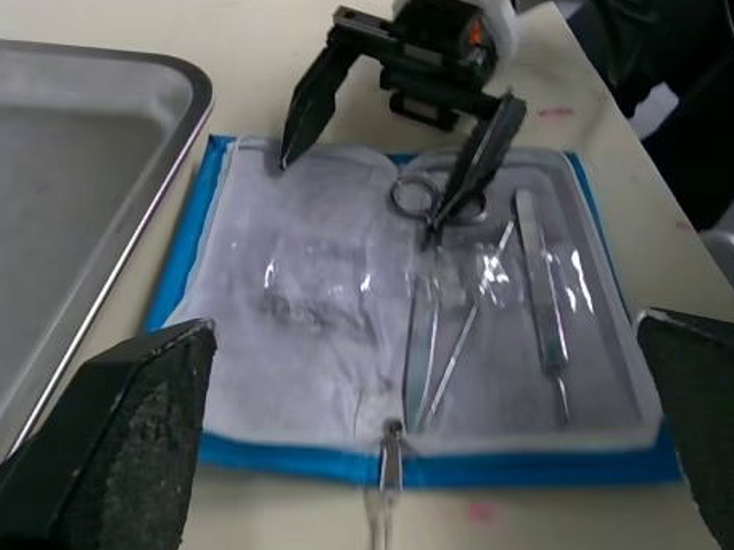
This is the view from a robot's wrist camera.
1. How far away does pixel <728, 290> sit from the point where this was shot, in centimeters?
around 24.5 cm
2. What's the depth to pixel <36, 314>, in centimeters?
around 24.3 cm
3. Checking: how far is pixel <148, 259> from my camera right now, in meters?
around 0.256 m
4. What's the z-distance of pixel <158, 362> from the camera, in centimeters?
around 7.8 cm
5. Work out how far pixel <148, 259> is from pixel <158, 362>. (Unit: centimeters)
around 19.0 cm
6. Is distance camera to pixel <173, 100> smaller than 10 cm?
no
